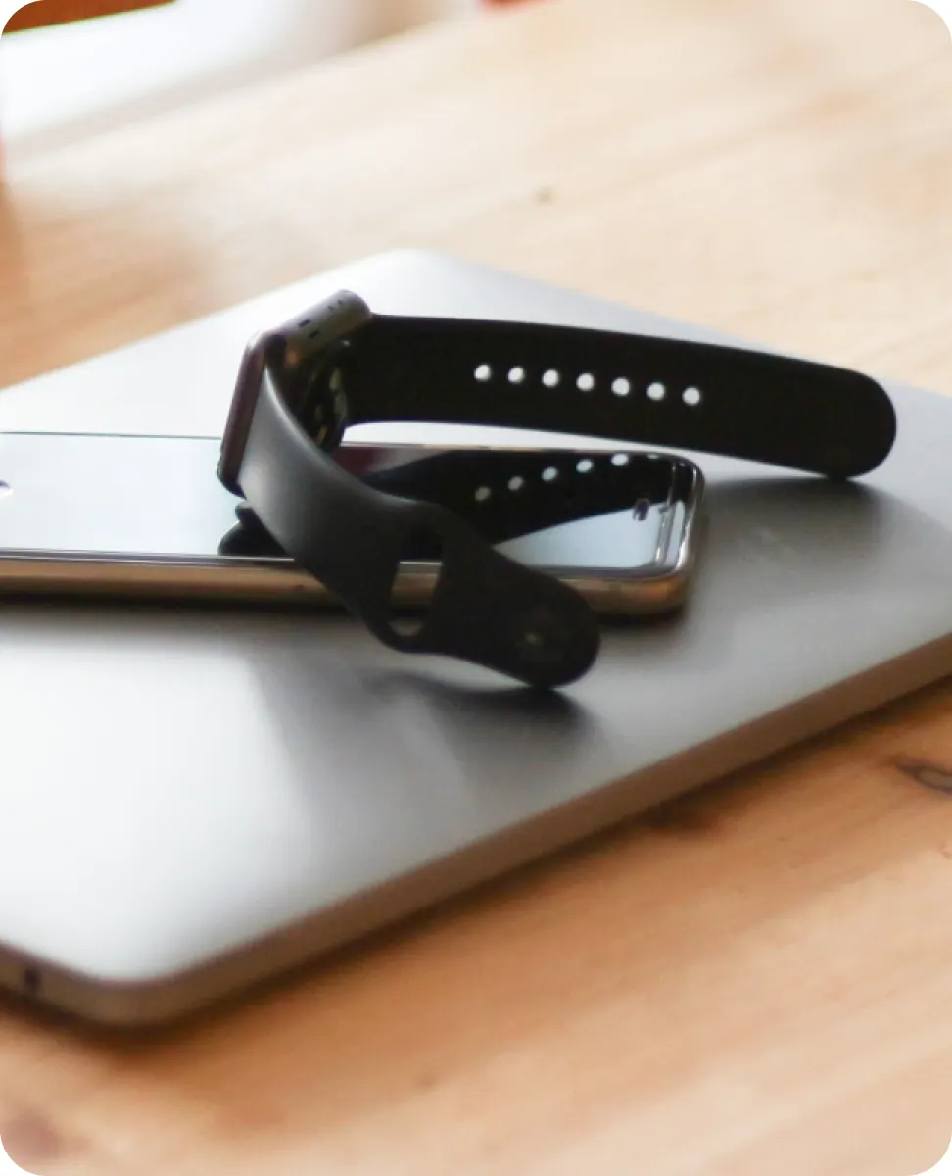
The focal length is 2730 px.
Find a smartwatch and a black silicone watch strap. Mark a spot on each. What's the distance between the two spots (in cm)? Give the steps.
Smartwatch: pixel (468, 493), depth ≈ 50.1 cm
Black silicone watch strap: pixel (618, 390), depth ≈ 51.9 cm
Difference in the image plane ≈ 3.5 cm
Depth difference = 51.9 − 50.1 = 1.8 cm
Distance = √(difference in the image plane² + depth difference²) = √(3.5² + 1.8²) = 3.9 cm
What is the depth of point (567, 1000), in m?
0.407
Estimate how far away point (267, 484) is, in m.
0.462
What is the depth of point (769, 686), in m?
0.454
